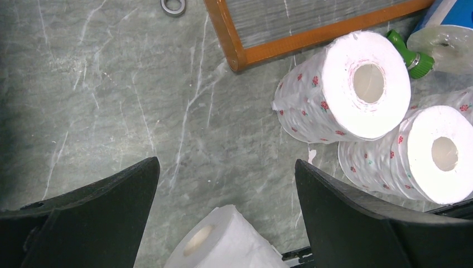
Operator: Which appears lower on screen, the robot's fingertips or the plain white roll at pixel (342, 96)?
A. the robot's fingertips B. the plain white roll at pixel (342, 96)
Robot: A
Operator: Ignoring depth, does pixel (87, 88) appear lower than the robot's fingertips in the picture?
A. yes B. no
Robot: B
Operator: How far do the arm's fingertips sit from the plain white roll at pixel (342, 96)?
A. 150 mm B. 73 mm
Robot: A
